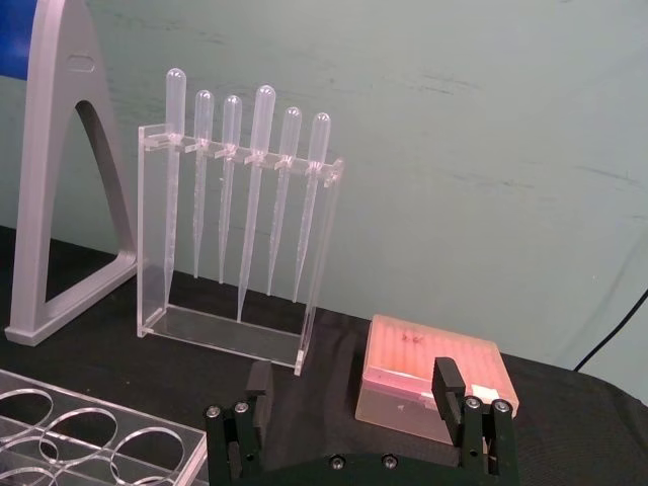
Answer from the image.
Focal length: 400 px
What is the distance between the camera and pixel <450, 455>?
around 314 millimeters
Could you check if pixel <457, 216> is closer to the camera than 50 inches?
yes
